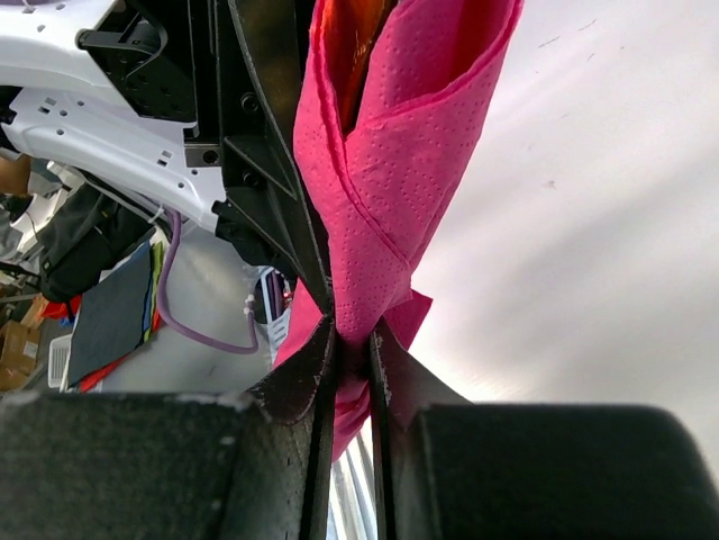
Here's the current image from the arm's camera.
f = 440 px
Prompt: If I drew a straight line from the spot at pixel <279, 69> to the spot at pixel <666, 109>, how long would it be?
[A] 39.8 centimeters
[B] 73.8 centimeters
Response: [A]

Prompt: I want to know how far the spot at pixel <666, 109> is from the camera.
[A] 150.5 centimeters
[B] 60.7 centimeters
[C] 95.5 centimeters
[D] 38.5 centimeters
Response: [D]

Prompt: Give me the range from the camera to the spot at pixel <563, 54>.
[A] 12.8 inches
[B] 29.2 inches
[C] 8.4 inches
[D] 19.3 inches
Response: [D]

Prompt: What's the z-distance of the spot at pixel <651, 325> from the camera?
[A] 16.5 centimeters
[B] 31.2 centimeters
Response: [B]

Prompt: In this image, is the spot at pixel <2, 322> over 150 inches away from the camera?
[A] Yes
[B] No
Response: [B]

